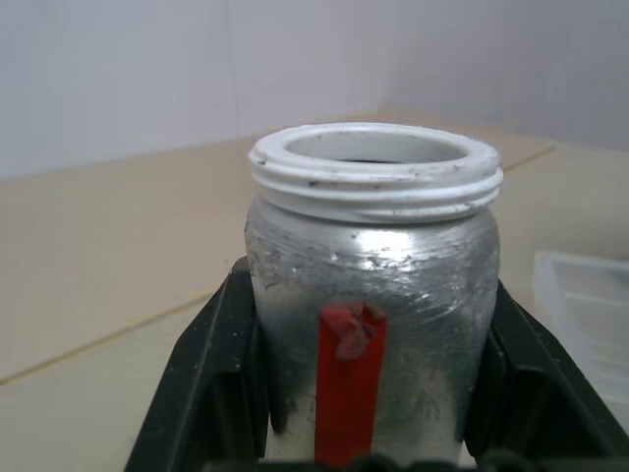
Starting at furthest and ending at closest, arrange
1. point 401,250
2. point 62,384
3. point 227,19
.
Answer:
point 227,19, point 62,384, point 401,250

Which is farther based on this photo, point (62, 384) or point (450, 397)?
point (62, 384)

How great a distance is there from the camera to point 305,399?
0.214ft

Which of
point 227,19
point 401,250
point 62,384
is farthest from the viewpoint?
point 227,19

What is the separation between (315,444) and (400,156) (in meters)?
0.06

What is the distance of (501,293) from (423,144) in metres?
0.03

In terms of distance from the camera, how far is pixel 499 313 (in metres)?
0.07

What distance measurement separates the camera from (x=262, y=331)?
0.07m

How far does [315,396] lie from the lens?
0.06 meters

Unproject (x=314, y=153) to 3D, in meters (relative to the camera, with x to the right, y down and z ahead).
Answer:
(0.000, -0.016, 0.075)

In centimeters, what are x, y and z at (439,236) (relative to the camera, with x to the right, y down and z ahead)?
(1.8, 0.0, 5.7)

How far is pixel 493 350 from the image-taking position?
64 mm

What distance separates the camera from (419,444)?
0.217 feet

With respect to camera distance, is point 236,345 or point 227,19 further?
point 227,19

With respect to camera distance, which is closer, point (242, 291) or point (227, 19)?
point (242, 291)

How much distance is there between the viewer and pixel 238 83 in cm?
63.7

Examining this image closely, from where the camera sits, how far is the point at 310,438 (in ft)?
0.22

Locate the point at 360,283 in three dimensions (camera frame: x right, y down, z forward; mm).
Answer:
(6, 7, 56)

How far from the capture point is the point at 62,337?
214 millimetres

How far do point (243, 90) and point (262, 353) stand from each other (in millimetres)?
646

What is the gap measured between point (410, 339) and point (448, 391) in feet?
0.04

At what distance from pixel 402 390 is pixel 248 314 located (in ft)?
0.09
